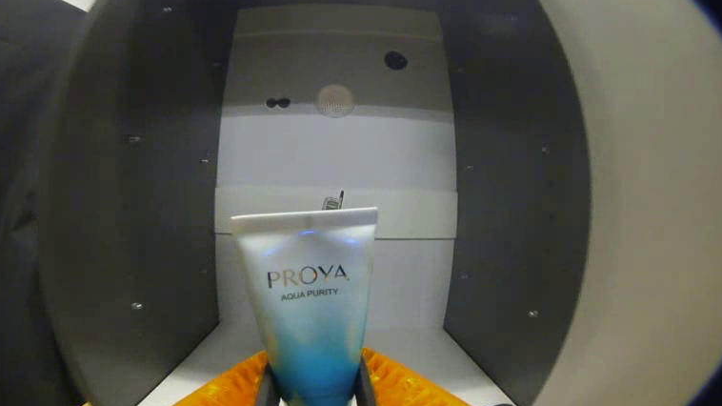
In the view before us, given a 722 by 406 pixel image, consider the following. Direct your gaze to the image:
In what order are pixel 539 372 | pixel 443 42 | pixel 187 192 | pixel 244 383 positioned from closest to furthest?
pixel 244 383
pixel 539 372
pixel 187 192
pixel 443 42

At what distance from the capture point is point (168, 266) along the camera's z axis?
0.270m

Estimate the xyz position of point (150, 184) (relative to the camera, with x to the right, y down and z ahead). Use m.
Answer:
(-0.192, -0.022, 0.239)

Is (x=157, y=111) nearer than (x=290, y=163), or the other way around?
(x=157, y=111)

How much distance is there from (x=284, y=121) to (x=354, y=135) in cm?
10.4

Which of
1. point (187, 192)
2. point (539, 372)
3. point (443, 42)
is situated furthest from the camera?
point (443, 42)

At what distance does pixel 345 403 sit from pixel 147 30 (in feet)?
1.126

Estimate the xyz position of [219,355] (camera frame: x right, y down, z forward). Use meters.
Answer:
(-0.168, 0.214, 0.311)

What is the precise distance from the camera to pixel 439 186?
44.3 centimetres

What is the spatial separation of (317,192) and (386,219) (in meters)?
0.104

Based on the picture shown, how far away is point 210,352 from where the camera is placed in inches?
12.41

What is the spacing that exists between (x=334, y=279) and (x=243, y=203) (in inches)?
13.93

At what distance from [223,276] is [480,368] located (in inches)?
14.80

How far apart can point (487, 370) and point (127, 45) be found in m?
0.506

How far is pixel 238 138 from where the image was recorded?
16.44 inches

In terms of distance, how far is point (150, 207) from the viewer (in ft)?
0.795

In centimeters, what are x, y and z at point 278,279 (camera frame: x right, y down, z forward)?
(-2.5, 2.7, 9.0)

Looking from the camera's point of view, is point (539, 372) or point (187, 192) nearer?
point (539, 372)

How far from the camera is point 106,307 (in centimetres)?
16.3

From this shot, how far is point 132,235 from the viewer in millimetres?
211

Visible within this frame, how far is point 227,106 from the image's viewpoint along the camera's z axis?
0.419m

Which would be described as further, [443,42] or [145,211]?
[443,42]

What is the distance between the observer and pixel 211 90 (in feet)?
1.207
